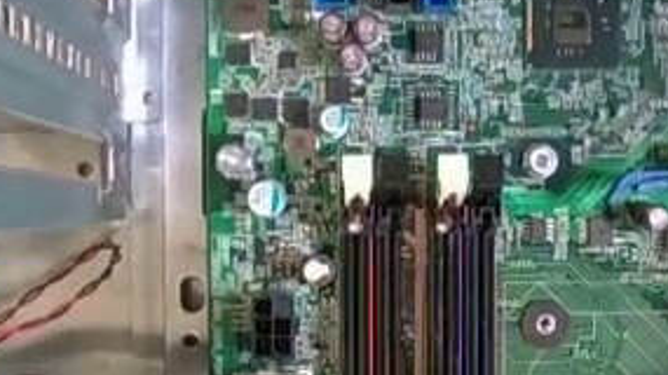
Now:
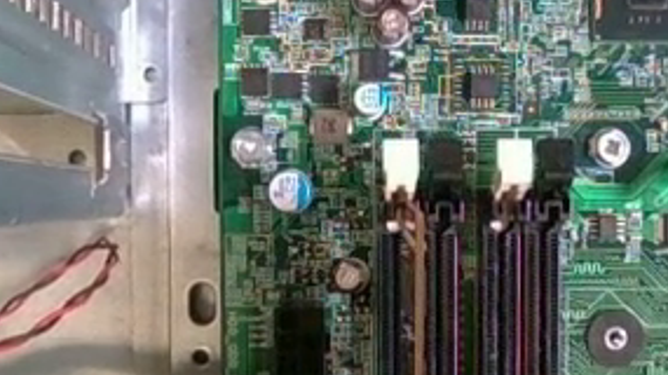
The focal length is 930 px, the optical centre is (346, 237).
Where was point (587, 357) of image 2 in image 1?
[521, 340]
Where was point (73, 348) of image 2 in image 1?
[81, 332]
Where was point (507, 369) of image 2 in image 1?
[451, 350]
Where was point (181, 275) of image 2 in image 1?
[174, 270]
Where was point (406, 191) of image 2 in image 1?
[362, 198]
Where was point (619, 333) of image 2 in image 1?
[549, 320]
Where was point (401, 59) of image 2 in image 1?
[361, 86]
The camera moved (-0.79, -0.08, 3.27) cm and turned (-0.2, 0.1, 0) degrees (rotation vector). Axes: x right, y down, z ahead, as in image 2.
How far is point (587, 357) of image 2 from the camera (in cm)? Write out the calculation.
Same point in image 1: (521, 340)
Lens distortion: small
With the camera's turn undone = (521, 340) rotated by (0.2, -0.1, 0) degrees = (519, 337)
Disparity in x = 519 - 587 = -68 px
Pixels from centre = 519 - 346 = 173 px
Depth = (focal length × move right - pixels from centre × move ahead) / disparity = (930 × (-0.79) - 173 × 3.27) / (-68) = (-734.7 - 565.71) / (-68) = -1300.41 / (-68) = 19.1 cm
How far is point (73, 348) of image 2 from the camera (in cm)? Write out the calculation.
Same point in image 1: (81, 332)
Lens distortion: small
With the camera's turn undone = (81, 332) rotated by (0.2, -0.1, 0) degrees = (79, 329)
Disparity in y = 329 - 348 = -19 px
Pixels from centre = 329 - 237 = 92 px
Depth = (focal length × move down - pixels from centre × move ahead) / disparity = (930 × (-0.08) - 92 × 3.27) / (-19) = (-74.4 - 300.84) / (-19) = -375.24 / (-19) = 19.7 cm
